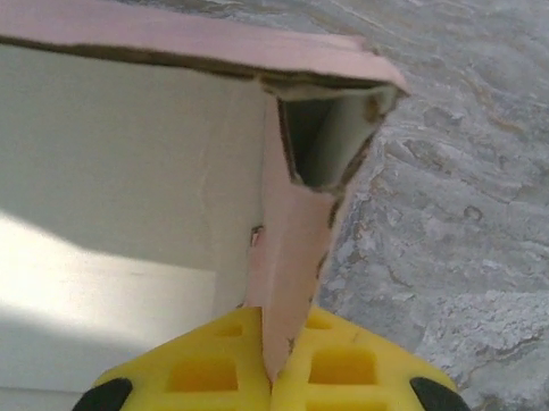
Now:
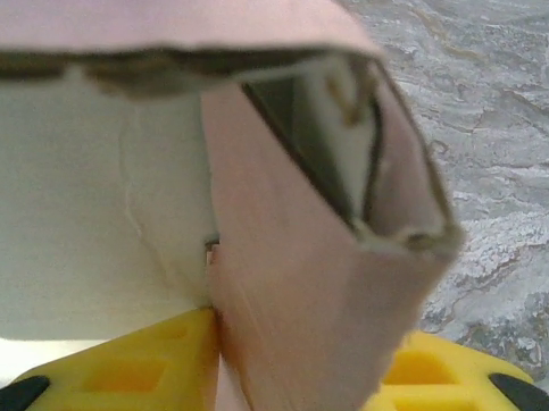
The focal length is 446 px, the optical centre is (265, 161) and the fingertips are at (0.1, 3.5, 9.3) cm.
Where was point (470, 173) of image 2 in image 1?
[502, 243]
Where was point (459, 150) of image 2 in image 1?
[494, 219]
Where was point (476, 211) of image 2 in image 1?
[504, 283]
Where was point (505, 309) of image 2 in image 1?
[522, 387]
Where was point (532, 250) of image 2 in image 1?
out of view
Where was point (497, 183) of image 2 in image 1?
[528, 258]
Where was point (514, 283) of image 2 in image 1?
[534, 362]
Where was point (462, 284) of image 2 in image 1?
[481, 353]
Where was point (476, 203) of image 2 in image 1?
[505, 275]
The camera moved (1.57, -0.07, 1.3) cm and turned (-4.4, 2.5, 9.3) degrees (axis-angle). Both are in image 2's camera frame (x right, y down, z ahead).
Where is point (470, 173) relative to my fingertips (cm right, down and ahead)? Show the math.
Same point in image 1: (502, 243)
Lens distortion: small, but the parallax is too slight for a reliable depth
Depth ≈ 30.5 cm
Right of the camera = (x - centre x) * depth / focal length = (470 - 265) * 30.5 / 446 = 14.0 cm
Down from the camera = (y - centre y) * depth / focal length = (173 - 161) * 30.5 / 446 = 0.8 cm
Offset = (right, down, depth) - fingertips = (14.0, 0.8, 30.5) - (0.1, 3.5, 9.3) = (13.9, -2.7, 21.2) cm
Is that point where the fingertips would close? no
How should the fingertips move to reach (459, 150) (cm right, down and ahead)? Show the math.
Same point in image 1: (494, 219)
Lens distortion: small
Corrected for the turn = (494, 219) rotated by (4.4, -2.5, -9.3) degrees = (473, 149)
Parallax in x = 473 - 459 = 14 px
Pixels from centre = 473 - 265 = 208 px
Depth = (focal length * move right - pixels from centre * move ahead) / parallax = (446 * 1.57 - 208 * 1.3) / 14 = (700.22 - 270.4) / 14 = 429.82 / 14 = 30.7 cm
Right of the camera ≈ 13.5 cm
Down from the camera ≈ -0.8 cm
Offset = (right, down, depth) - fingertips = (13.5, -0.8, 30.7) - (0.1, 3.5, 9.3) = (13.4, -4.3, 21.4) cm
Is that point where the fingertips would close? no
